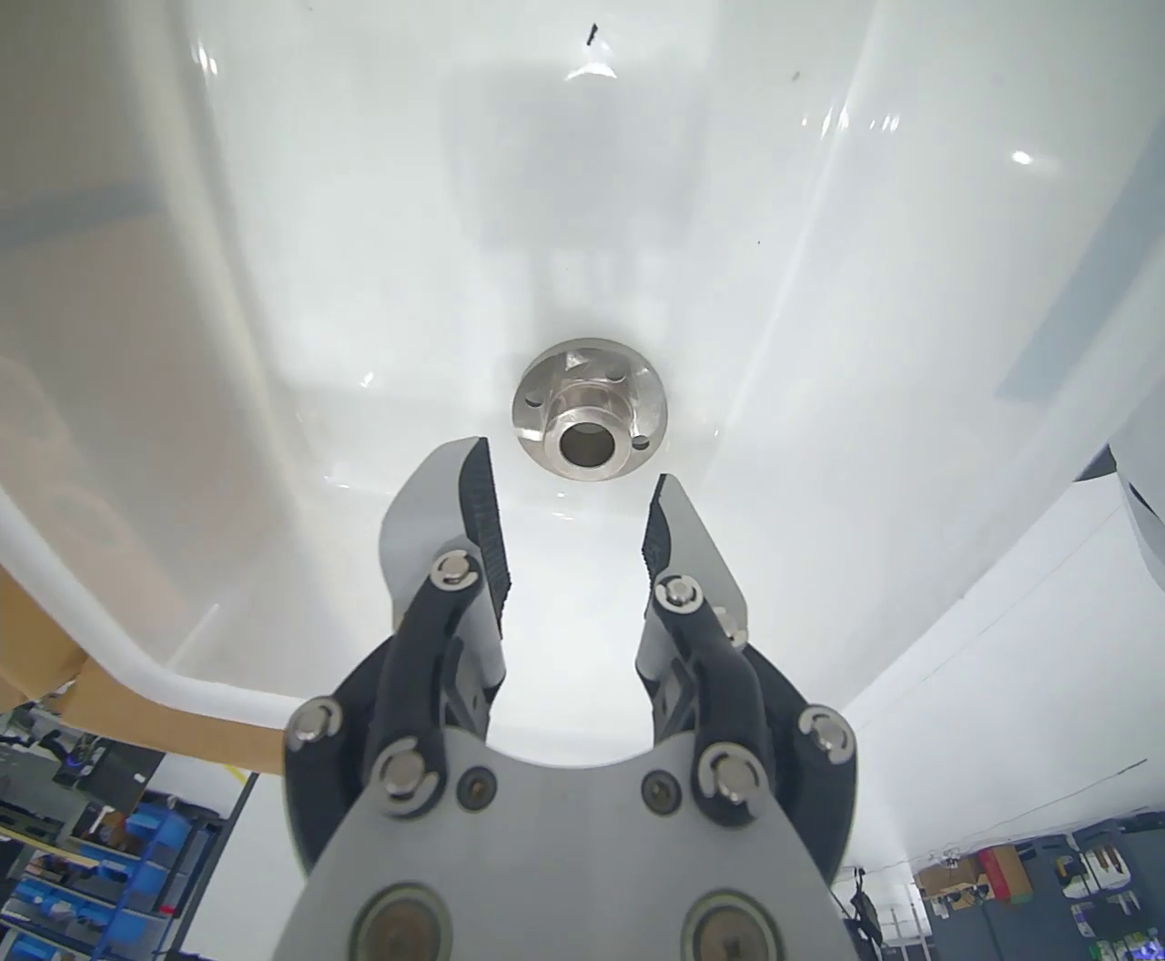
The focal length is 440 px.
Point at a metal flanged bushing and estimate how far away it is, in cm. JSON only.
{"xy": [588, 401], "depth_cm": 14.0}
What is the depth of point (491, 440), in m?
0.174
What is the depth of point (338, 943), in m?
0.044
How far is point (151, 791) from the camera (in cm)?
368.4
